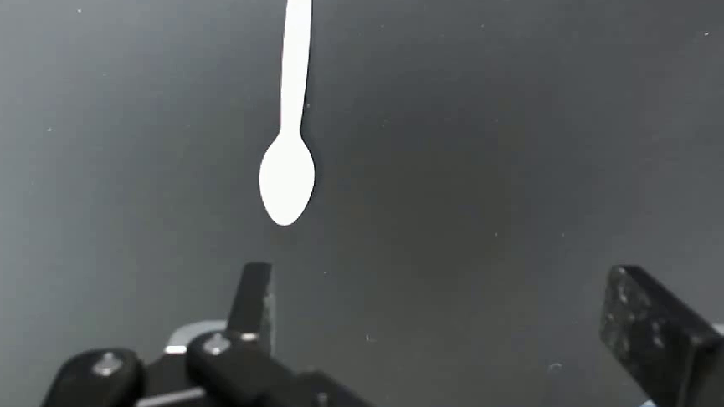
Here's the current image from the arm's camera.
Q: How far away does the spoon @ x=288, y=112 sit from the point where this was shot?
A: 349 mm, roughly.
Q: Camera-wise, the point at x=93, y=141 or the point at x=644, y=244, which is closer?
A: Closer: the point at x=93, y=141
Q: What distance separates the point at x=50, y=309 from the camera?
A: It's 389 mm away.
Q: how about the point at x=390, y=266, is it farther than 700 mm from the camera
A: no
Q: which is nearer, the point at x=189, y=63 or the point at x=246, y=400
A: Pretty sure it's the point at x=246, y=400.
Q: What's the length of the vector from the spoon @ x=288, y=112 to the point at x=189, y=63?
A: I get 60 mm.
